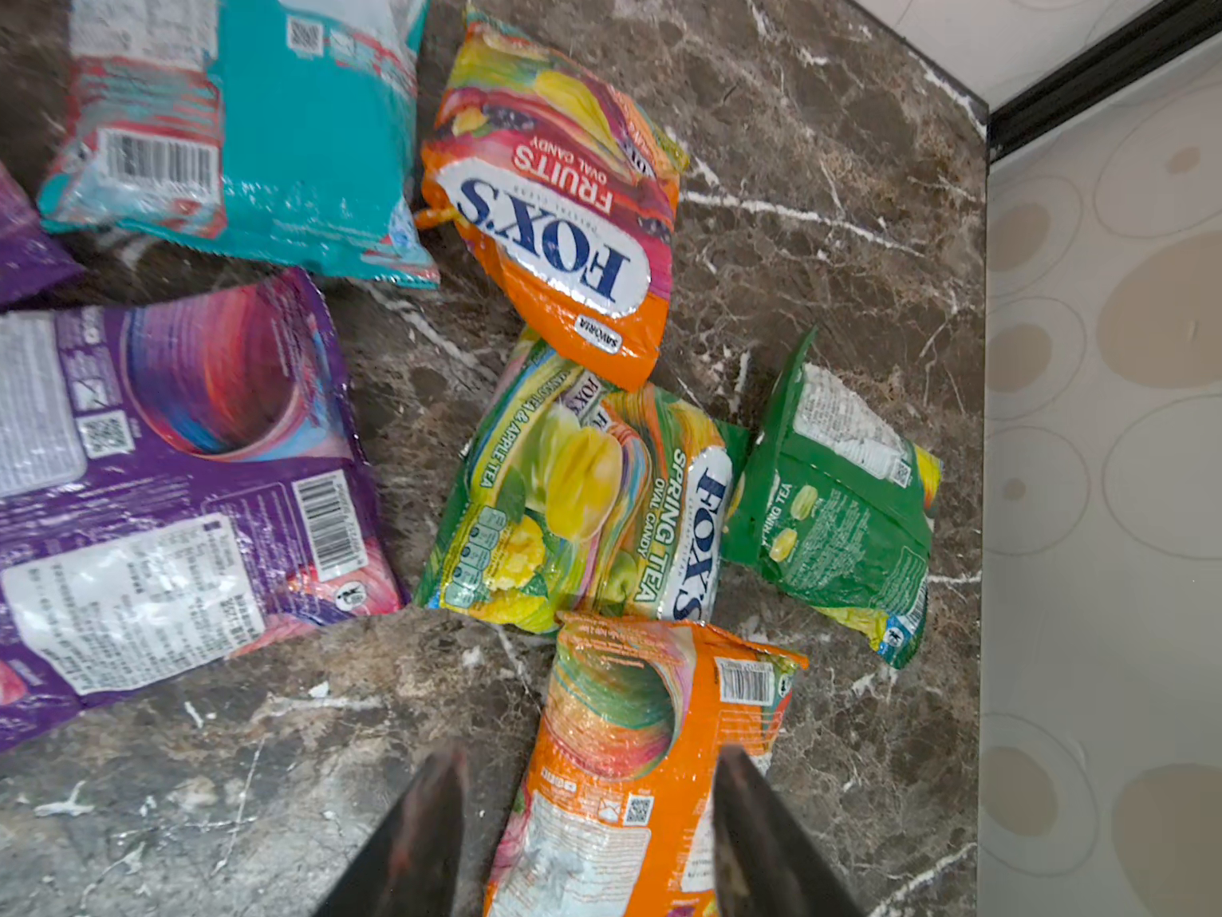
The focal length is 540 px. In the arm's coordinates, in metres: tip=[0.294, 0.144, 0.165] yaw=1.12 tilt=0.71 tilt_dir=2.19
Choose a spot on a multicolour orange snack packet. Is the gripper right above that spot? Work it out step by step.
Multicolour orange snack packet: pixel (601, 883)
Going straight down, the gripper lands at: (448, 644)
Gap right in the picture ≈ 0.057 m
Gap up in the picture ≈ -0.087 m
Picture right, in the arm's axes = (cos(yaw), sin(yaw)) = (cos(1.12), sin(1.12)) = (0.436, 0.900)
Picture up, in the arm's axes = (-sin(yaw), cos(yaw)) = (-0.900, 0.436)
Move = gap right × picture right + gap up × picture up = 0.057 × (0.436, 0.900) + (-0.087) × (-0.900, 0.436) = (0.103, 0.013) m
Target = tip + move = (0.294, 0.144) + (0.103, 0.013) = (0.397, 0.157) m
Length of the move = √(0.103² + 0.013²) = 0.104 m
Lined up (within 0.02 m)? 0.104 ≥ 0.02, so no
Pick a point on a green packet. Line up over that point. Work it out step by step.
Green packet: pixel (829, 520)
Going straight down, the gripper lands at: (448, 644)
Gap right in the picture ≈ 0.190 m
Gap up in the picture ≈ 0.052 m
Picture right, in the arm's axes = (cos(yaw), sin(yaw)) = (cos(1.12), sin(1.12)) = (0.436, 0.900)
Picture up, in the arm's axes = (-sin(yaw), cos(yaw)) = (-0.900, 0.436)
Move = gap right × picture right + gap up × picture up = 0.190 × (0.436, 0.900) + 0.052 × (-0.900, 0.436) = (0.036, 0.194) m
Target = tip + move = (0.294, 0.144) + (0.036, 0.194) = (0.330, 0.338) m
Length of the move = √(0.036² + 0.194²) = 0.197 m
Lined up to begin with (within 0.02 m)? 0.197 ≥ 0.02, so no
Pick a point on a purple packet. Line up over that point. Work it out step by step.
Purple packet: pixel (101, 487)
Going straight down, the gripper lands at: (448, 644)
Gap right in the picture ≈ -0.113 m
Gap up in the picture ≈ 0.056 m
Picture right, in the arm's axes = (cos(yaw), sin(yaw)) = (cos(1.12), sin(1.12)) = (0.436, 0.900)
Picture up, in the arm's axes = (-sin(yaw), cos(yaw)) = (-0.900, 0.436)
Move = gap right × picture right + gap up × picture up = -0.113 × (0.436, 0.900) + 0.056 × (-0.900, 0.436) = (-0.100, -0.077) m
Target = tip + move = (0.294, 0.144) + (-0.100, -0.077) = (0.194, 0.067) m
Length of the move = √((-0.100)² + (-0.077)²) = 0.126 m
Lined up to begin with (within 0.02 m)? 0.126 ≥ 0.02, so no
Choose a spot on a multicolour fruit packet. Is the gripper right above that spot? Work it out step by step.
Multicolour fruit packet: pixel (553, 171)
Going straight down, the gripper lands at: (448, 644)
Gap right in the picture ≈ 0.029 m
Gap up in the picture ≈ 0.185 m
Picture right, in the arm's axes = (cos(yaw), sin(yaw)) = (cos(1.12), sin(1.12)) = (0.436, 0.900)
Picture up, in the arm's axes = (-sin(yaw), cos(yaw)) = (-0.900, 0.436)
Move = gap right × picture right + gap up × picture up = 0.029 × (0.436, 0.900) + 0.185 × (-0.900, 0.436) = (-0.154, 0.107) m
Target = tip + move = (0.294, 0.144) + (-0.154, 0.107) = (0.140, 0.251) m
Length of the move = √((-0.154)² + 0.107²) = 0.188 m
Lined up (within 0.02 m)? 0.188 ≥ 0.02, so no
